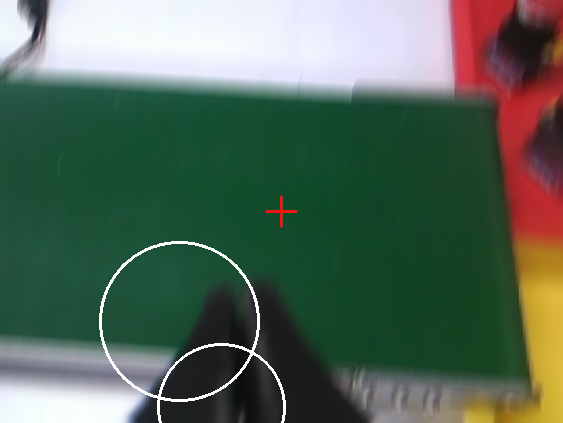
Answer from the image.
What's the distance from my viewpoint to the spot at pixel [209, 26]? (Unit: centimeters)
45.5 centimetres
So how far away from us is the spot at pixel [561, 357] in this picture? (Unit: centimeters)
36.3 centimetres
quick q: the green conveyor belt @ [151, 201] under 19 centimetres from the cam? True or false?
False
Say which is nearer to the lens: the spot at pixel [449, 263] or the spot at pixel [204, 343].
The spot at pixel [204, 343]
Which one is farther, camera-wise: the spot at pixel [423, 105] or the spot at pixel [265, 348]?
The spot at pixel [423, 105]
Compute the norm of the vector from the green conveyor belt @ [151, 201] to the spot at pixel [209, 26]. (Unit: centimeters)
18.7 centimetres
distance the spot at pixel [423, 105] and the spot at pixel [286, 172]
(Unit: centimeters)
8.4 centimetres
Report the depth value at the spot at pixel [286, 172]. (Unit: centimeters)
33.0 centimetres
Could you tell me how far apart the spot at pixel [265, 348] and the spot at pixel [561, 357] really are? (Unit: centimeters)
31.6 centimetres
